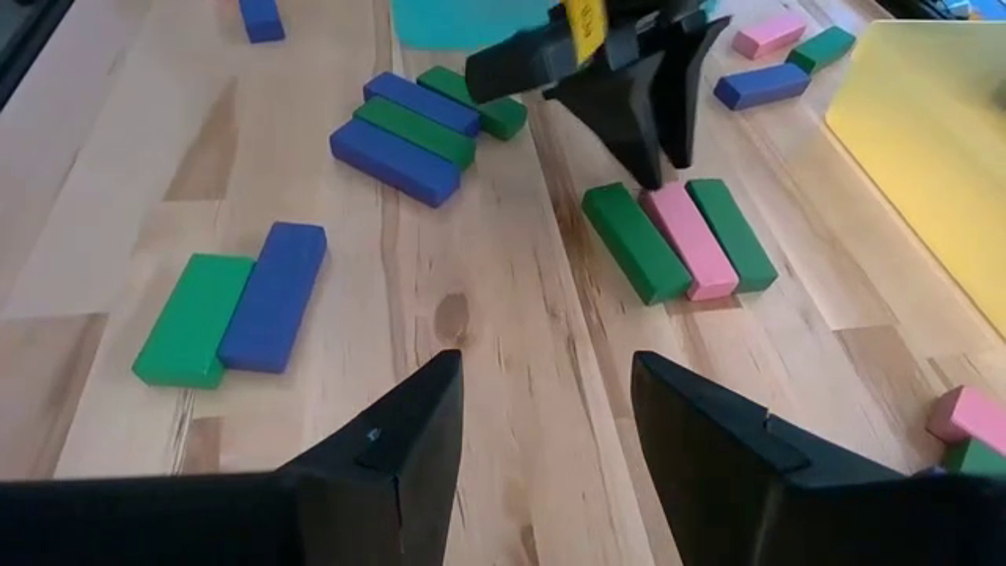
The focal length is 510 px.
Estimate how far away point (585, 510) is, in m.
0.20
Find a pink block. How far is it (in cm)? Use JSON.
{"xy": [668, 205], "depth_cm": 29.0}
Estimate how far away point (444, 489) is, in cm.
8.5
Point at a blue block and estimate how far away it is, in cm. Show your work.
Location: (257, 345)
Opposite edges: (245, 287), (305, 307)
Span in pixels = sqrt((305 - 245)^2 + (307 - 287)^2) = 63 px
Real span ≈ 2.8 cm
Depth = focal length * real span / span in pixels = 510 * 2.8 / 63 = 22.7 cm
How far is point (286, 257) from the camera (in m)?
0.24
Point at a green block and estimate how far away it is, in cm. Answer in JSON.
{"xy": [176, 362], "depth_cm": 20.5}
